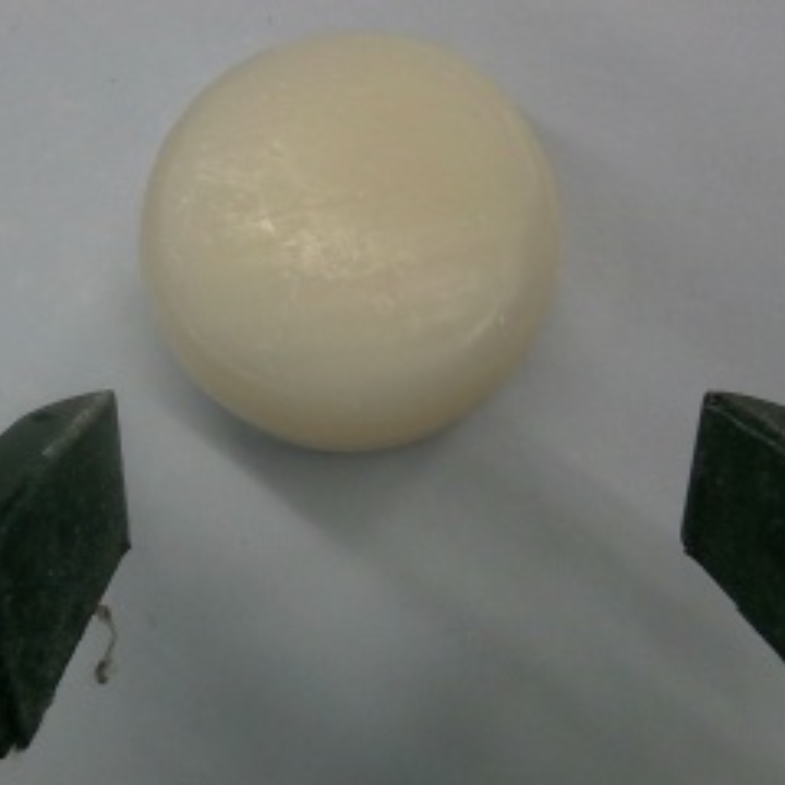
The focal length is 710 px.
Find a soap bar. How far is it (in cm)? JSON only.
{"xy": [354, 240], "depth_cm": 10.0}
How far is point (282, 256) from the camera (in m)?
0.10
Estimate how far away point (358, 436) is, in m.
0.10
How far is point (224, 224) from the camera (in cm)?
10.1
